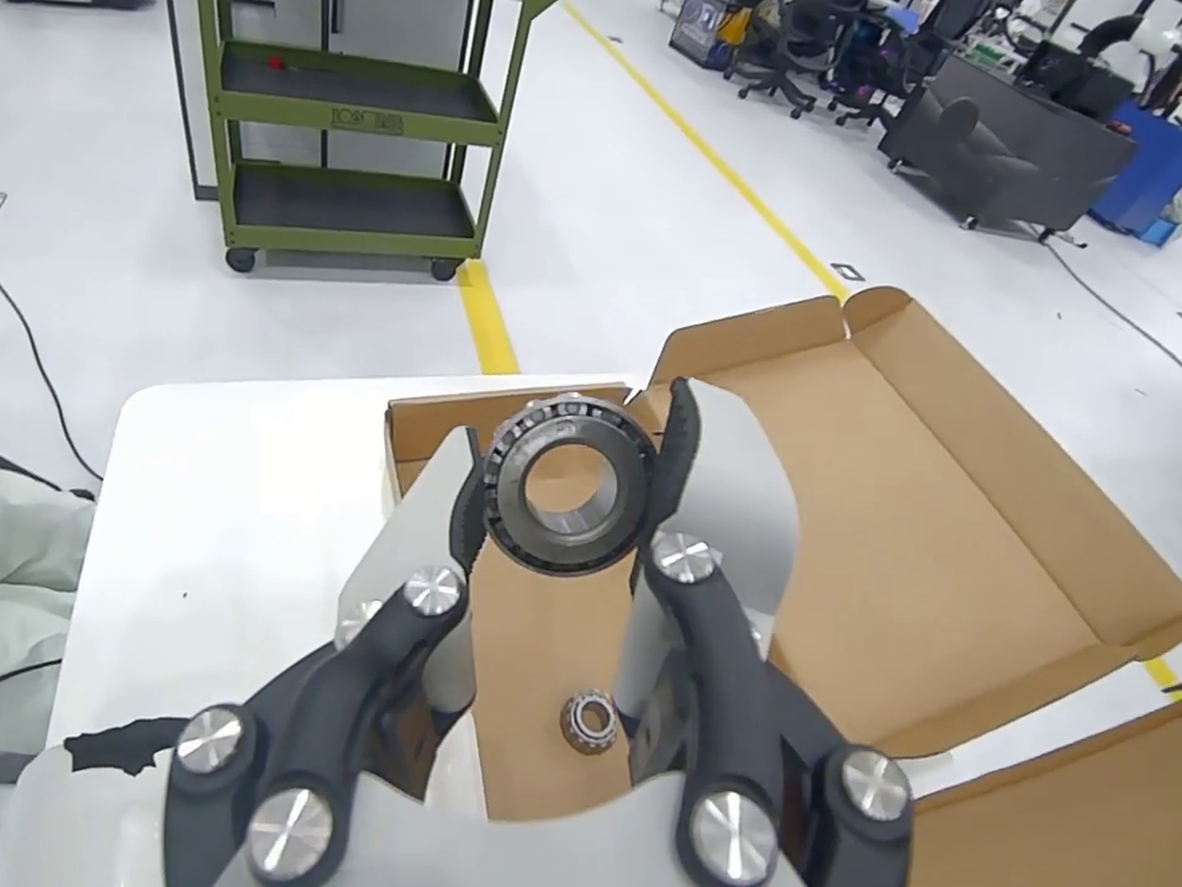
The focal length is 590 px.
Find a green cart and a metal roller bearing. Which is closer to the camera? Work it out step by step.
Green cart: at (275, 204), depth ~ 148.0 cm
Metal roller bearing: at (587, 538), depth ~ 12.7 cm
Comparison: 12.7 < 148.0
Answer: metal roller bearing
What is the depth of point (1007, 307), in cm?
233.3
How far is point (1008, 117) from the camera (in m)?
2.510
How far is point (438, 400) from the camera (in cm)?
45.4
